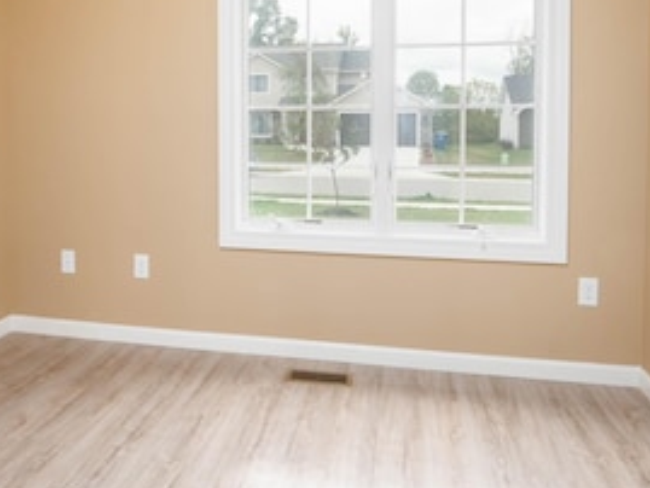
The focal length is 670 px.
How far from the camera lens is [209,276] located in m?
3.47

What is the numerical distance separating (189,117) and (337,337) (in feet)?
4.42

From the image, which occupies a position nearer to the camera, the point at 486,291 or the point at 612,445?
the point at 612,445

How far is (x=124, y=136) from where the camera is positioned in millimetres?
3423

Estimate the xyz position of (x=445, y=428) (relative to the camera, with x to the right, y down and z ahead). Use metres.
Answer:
(0.45, 0.71, 2.77)

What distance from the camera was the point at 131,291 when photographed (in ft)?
11.6

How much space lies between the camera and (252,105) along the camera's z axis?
3401 mm

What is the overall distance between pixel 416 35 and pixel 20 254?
245cm

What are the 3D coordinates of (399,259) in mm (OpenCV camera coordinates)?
(341, 61, 3338)

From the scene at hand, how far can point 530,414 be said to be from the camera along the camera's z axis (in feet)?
9.64

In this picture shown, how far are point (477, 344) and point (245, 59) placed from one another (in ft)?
5.92

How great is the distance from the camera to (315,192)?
3444 mm

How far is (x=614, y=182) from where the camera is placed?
3.17 m

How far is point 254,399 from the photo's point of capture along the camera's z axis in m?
2.95

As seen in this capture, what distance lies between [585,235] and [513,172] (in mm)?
419

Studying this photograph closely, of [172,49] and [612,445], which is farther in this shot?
[172,49]

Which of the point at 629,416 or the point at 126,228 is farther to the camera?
the point at 126,228

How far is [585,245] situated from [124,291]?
230 centimetres

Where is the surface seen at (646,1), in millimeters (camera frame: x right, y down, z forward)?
(1378, -1075, 3030)

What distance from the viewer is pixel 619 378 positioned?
3.27 m

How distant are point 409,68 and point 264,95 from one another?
2.43ft
